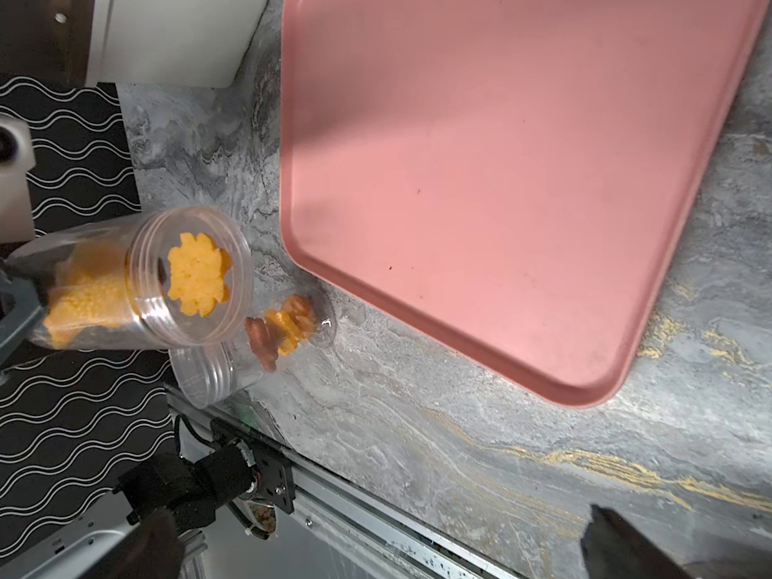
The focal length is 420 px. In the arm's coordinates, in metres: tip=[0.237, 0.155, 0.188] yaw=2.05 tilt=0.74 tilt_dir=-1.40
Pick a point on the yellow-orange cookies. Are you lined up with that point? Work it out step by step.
Yellow-orange cookies: at (197, 272)
Going straight down, the gripper lands at: (608, 332)
Offset right in the picture ≈ -0.152 m
Offset up in the picture ≈ 0.032 m
Picture right, in the arm's axes = (cos(yaw), sin(yaw)) = (cos(2.05), sin(2.05)) = (-0.461, 0.887)
Picture up, in the arm's axes = (-sin(yaw), cos(yaw)) = (-0.887, -0.461)
Move = offset right × picture right + offset up × picture up = -0.152 × (-0.461, 0.887) + 0.032 × (-0.887, -0.461) = (0.042, -0.150) m
Goal = tip + move = (0.237, 0.155) + (0.042, -0.150) = (0.279, 0.005) m
Length of the move = √(0.042² + (-0.150)²) = 0.156 m
Lined up (within 0.02 m)? 0.156 ≥ 0.02, so no
